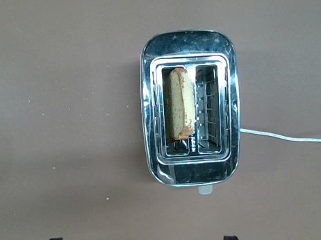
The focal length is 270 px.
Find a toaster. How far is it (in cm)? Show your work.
Location: (189, 168)
Edge pixels: (187, 30), (192, 185)
Size in the image = sqrt((192 - 187)**2 + (185 - 30)**2) = 155 px
Physical size ~ 24.3 cm
Depth = focal length * physical size / size in the image = 270 * 24.3 / 155 = 42.3 cm
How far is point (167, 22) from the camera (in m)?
0.578
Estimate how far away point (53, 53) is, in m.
0.581
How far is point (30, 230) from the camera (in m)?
0.627
